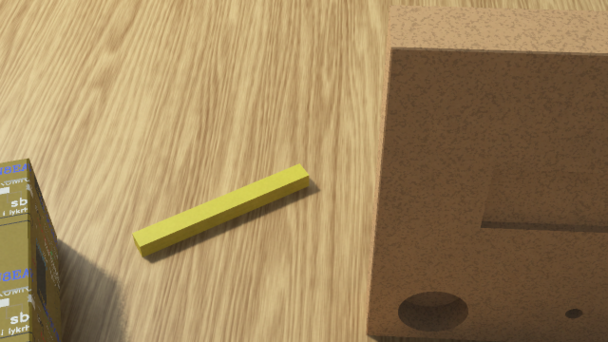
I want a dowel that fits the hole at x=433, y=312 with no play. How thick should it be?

approx. 2.7 centimeters

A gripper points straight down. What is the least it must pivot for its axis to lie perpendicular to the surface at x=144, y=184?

approx. 0°

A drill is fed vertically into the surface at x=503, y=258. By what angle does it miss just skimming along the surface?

approx. 0°

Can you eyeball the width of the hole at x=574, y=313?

approx. 0.7 centimeters

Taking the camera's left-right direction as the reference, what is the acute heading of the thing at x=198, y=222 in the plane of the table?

approx. 30°

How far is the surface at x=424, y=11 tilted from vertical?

approx. 90°

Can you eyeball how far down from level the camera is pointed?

approx. 46°

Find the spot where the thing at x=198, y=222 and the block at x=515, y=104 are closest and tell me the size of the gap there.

approx. 6.6 centimeters

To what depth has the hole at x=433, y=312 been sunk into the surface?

approx. 1.2 centimeters

